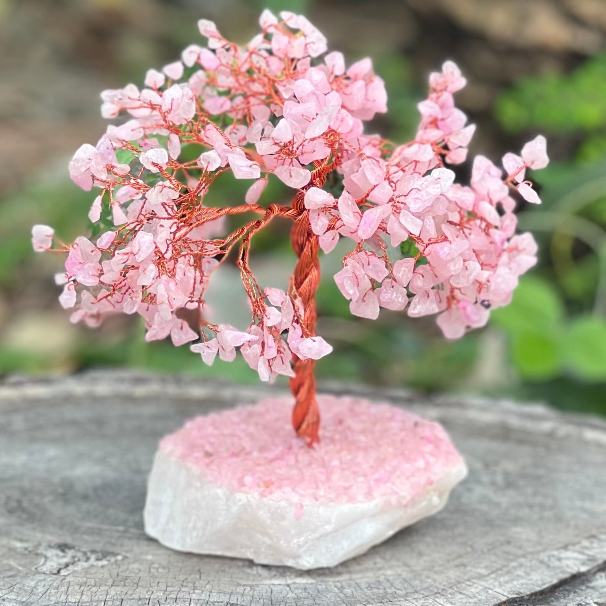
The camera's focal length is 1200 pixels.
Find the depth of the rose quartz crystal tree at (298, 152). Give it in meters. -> It's 0.337 meters away.
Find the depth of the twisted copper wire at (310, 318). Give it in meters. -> It's 0.378 meters away.
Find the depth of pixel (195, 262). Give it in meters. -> It's 0.350 meters away.
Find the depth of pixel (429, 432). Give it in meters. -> It's 0.408 meters away.
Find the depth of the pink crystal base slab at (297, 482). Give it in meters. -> It's 0.377 meters away.
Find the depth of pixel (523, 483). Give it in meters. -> It's 0.445 meters away.
